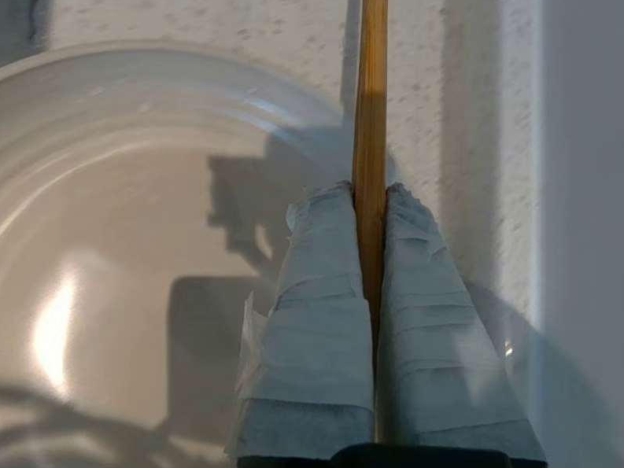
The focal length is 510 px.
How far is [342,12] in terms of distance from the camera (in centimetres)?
20.6

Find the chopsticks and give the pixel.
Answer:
(372, 104)

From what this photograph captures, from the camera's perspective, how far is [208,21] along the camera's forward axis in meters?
0.195

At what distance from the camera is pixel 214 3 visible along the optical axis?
0.645 ft

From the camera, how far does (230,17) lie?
197 mm

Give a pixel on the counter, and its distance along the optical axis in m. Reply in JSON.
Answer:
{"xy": [204, 2], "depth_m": 0.196}

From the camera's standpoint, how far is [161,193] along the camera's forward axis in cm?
18.5
